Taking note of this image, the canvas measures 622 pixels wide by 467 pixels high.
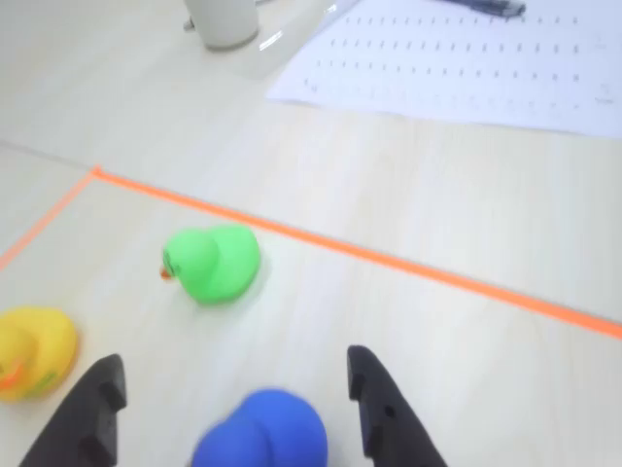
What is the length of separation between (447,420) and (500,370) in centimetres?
3.9

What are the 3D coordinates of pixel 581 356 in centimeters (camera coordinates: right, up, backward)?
(15.0, -5.1, -16.9)

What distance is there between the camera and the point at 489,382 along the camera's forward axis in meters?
0.17

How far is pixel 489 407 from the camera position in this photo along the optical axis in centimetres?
16.3

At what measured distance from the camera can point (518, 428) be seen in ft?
0.51

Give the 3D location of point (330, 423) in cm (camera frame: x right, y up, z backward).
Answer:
(2.4, -8.6, -17.3)

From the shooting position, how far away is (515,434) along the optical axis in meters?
0.15

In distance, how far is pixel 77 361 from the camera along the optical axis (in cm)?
22.6

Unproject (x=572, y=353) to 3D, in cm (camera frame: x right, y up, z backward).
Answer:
(14.7, -5.0, -17.0)

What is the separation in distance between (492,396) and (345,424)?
0.240ft

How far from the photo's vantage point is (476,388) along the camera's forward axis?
17.0cm

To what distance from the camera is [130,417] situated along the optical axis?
0.20 m

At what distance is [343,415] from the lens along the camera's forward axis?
0.573 ft

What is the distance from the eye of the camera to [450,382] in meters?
0.17
